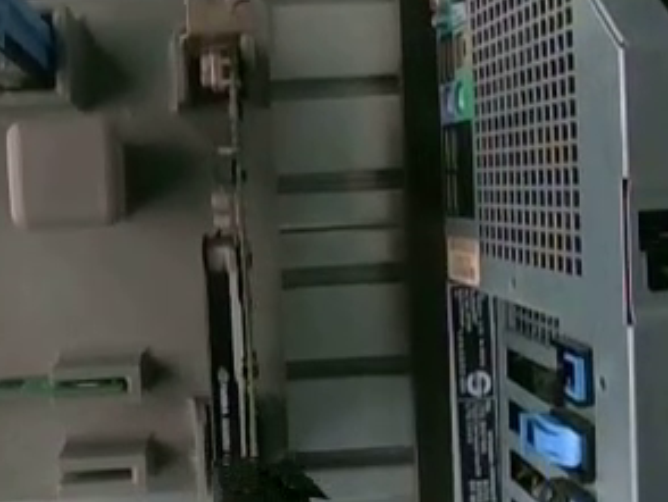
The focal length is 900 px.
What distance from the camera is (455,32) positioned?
13.54 inches

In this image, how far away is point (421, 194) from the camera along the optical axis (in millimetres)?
372

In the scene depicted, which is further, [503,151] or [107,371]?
[107,371]

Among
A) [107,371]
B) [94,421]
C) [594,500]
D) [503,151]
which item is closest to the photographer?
[594,500]

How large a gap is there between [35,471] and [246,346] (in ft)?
0.420

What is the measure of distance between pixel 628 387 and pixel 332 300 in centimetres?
17.3

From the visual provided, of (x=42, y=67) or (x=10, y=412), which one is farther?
(x=10, y=412)

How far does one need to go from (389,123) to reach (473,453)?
14.1cm

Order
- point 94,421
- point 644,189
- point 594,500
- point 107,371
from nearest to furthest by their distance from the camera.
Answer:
point 644,189
point 594,500
point 107,371
point 94,421

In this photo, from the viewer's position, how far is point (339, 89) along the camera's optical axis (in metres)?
0.381

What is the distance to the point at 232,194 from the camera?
0.984 feet

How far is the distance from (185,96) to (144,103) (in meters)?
0.033

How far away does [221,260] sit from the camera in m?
0.301

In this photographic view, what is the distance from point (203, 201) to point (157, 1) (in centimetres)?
8.5

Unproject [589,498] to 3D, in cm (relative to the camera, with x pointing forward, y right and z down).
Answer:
(25.3, 6.8, 6.7)

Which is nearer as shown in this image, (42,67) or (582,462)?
(582,462)

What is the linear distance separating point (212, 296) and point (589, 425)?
124 mm

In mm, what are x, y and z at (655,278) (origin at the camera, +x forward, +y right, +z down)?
(225, 76, 6)

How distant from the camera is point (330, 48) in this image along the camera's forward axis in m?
0.379

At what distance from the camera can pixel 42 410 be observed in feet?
1.188

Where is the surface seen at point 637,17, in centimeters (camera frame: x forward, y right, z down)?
(22.9, 7.4, -5.8)

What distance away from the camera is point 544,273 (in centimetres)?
27.7

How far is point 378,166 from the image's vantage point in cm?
38.5
